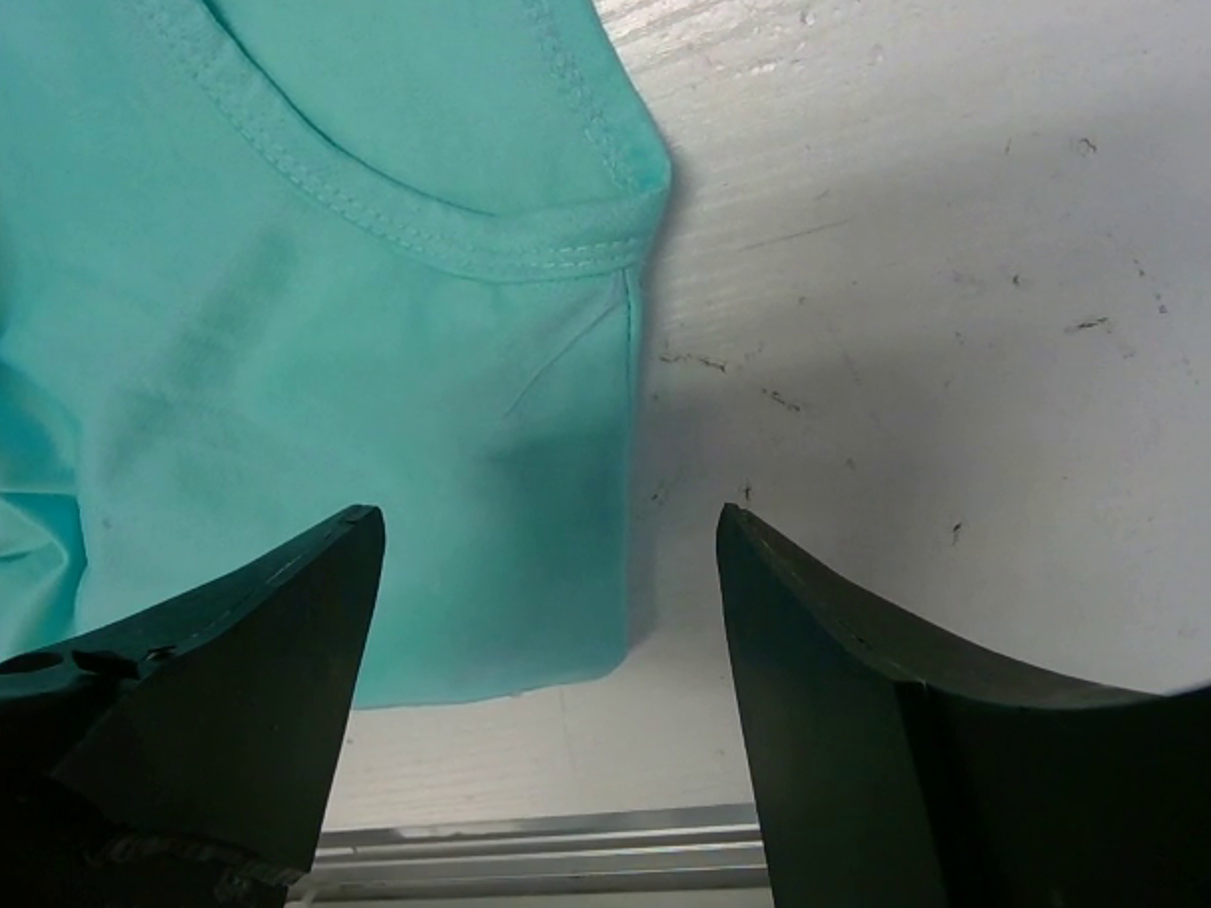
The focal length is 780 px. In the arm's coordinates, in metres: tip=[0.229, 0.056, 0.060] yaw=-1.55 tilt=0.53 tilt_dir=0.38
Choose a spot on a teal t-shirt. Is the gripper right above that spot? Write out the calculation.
Teal t-shirt: pixel (298, 220)
Spot straight below the gripper: (593, 439)
Gap right in the image ~ -0.073 m
Gap up in the image ~ 0.050 m
Image right, in the arm's axes = (cos(yaw), sin(yaw)) = (cos(-1.55), sin(-1.55)) = (0.021, -1.000)
Image up, in the arm's axes = (-sin(yaw), cos(yaw)) = (1.000, 0.021)
Move = gap right * image right + gap up * image up = -0.073 * (0.021, -1.000) + 0.050 * (1.000, 0.021) = (0.048, 0.074) m
New position = tip + move = (0.229, 0.056) + (0.048, 0.074) = (0.277, 0.130) m
Distance to move = sqrt(0.048**2 + 0.074**2) = 0.088 m
Lined up (within 0.02 m)? 0.088 >= 0.02, so no
